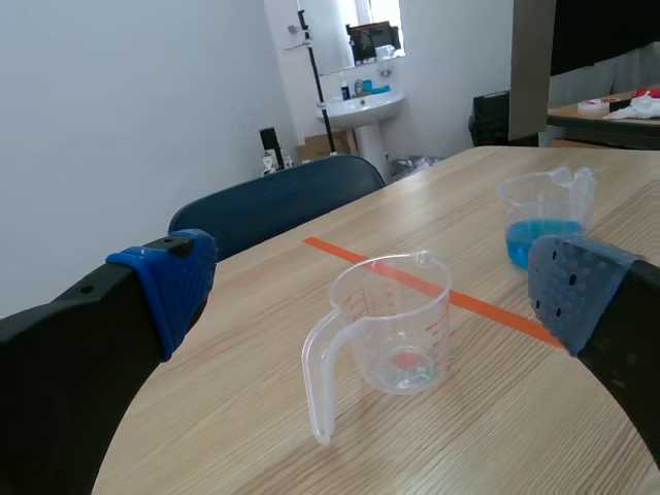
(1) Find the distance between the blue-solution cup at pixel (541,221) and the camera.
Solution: The depth is 15.5 in.
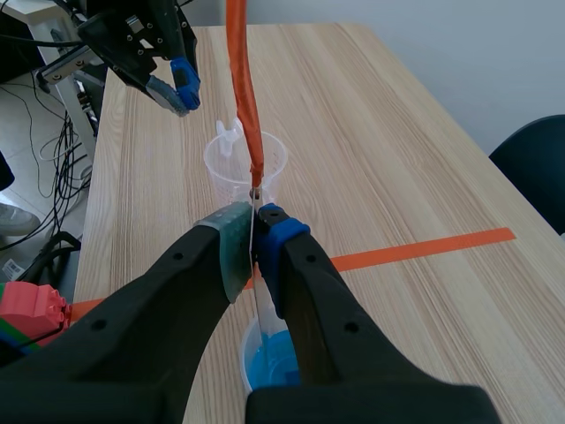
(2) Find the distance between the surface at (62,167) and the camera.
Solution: The depth is 50.3 in.
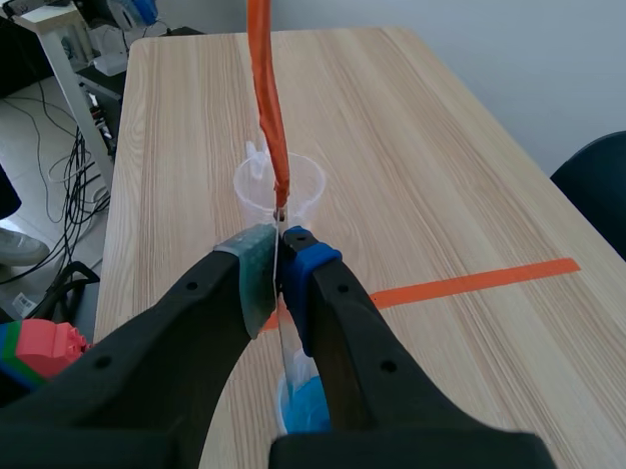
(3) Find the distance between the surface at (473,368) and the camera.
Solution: The depth is 14.7 in.
